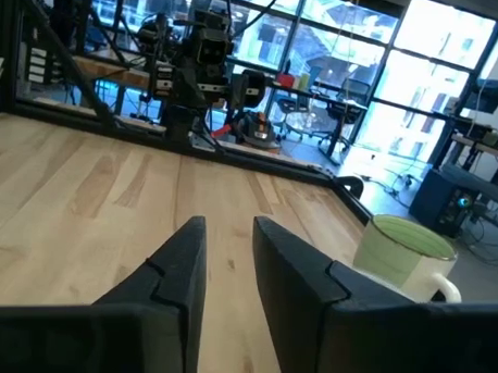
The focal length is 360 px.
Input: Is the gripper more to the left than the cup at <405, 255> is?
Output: Yes.
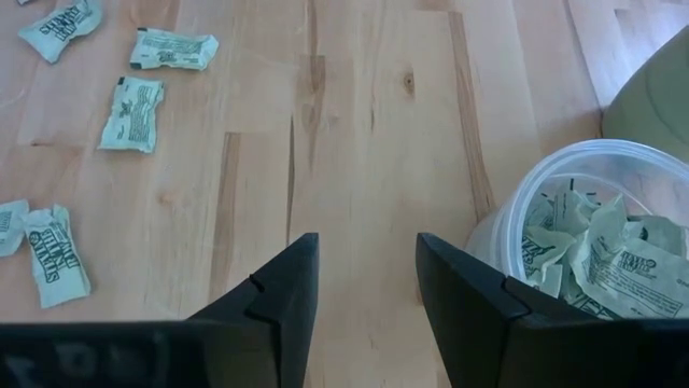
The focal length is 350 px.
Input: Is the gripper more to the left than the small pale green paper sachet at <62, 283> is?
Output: No.
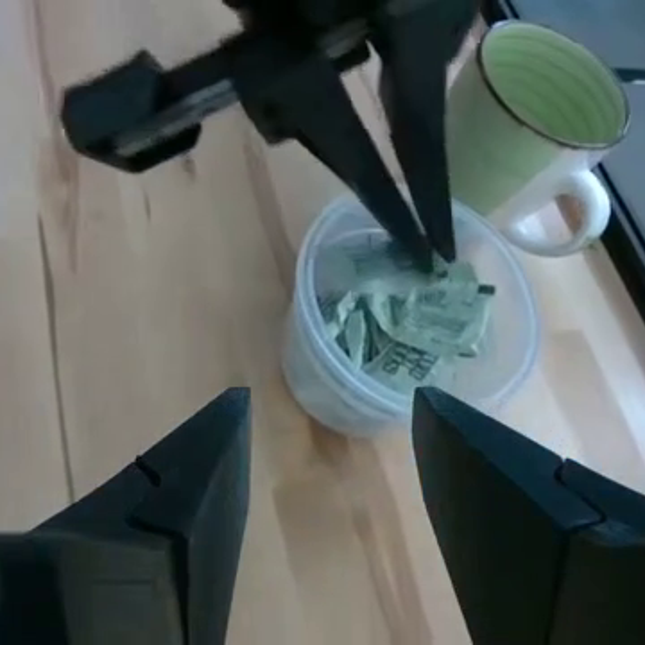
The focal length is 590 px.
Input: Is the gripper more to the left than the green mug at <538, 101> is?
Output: Yes.
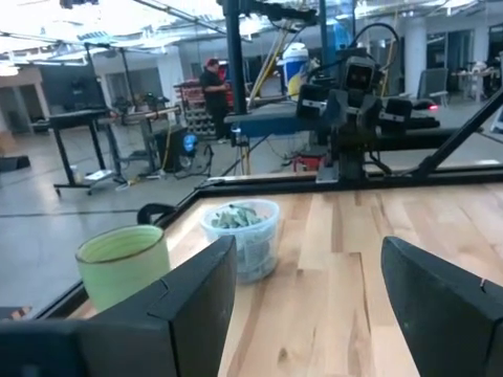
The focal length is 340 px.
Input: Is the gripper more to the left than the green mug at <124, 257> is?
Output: No.
